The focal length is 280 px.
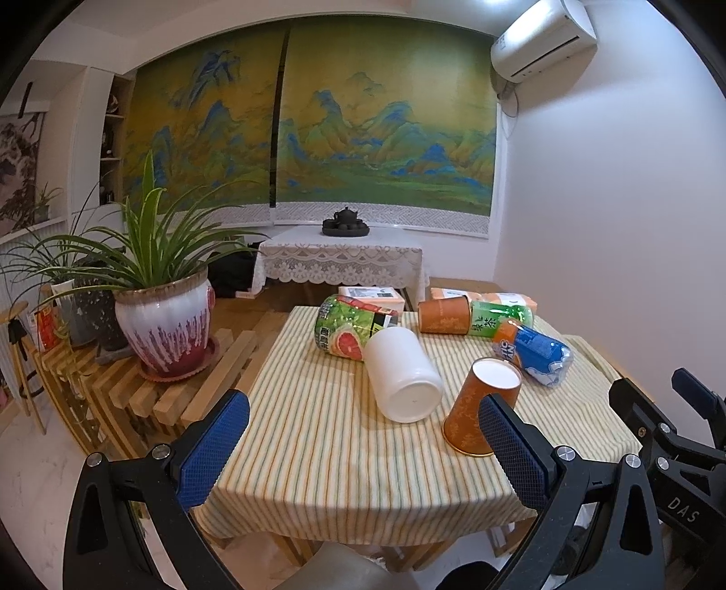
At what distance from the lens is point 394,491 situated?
208mm

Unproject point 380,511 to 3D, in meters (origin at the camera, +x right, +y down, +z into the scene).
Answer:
(0.014, 0.173, 0.192)

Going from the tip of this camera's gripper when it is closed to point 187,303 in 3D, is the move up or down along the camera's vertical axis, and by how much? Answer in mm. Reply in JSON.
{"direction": "up", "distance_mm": 42}

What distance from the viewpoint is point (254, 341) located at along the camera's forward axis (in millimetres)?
489

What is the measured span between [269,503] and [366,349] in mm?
210

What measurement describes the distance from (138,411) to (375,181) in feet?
5.766

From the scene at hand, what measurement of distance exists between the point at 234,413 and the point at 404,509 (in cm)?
18.6

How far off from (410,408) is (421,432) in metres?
0.033

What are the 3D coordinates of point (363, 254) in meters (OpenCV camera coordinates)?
(-0.005, -0.228, 1.164)

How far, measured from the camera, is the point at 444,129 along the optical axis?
1.526m

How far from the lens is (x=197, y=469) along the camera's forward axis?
0.062 m

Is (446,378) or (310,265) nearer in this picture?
(446,378)

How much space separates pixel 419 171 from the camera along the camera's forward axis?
5.431 feet

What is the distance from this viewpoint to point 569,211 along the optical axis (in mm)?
1031

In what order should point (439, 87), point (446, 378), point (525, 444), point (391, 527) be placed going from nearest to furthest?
point (525, 444)
point (391, 527)
point (446, 378)
point (439, 87)

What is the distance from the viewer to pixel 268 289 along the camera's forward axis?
1.514 metres

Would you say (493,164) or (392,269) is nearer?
(392,269)

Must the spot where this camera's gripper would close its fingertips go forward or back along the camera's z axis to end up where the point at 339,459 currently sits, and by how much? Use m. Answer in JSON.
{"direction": "forward", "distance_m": 0.108}

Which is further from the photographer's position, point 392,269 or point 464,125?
point 464,125

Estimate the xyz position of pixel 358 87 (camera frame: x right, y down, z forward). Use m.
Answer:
(-0.044, -1.463, 1.415)

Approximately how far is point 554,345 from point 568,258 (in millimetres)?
1076

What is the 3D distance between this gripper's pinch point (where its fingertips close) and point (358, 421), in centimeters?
18.3

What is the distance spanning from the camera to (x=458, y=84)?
4.521 feet

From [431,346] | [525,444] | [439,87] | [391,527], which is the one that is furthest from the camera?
[439,87]

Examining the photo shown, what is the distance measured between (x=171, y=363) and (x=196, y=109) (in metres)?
2.128

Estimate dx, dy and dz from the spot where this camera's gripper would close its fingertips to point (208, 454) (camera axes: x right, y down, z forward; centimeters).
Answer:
(-5.0, 1.2, -6.1)

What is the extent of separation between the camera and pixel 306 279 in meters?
1.216
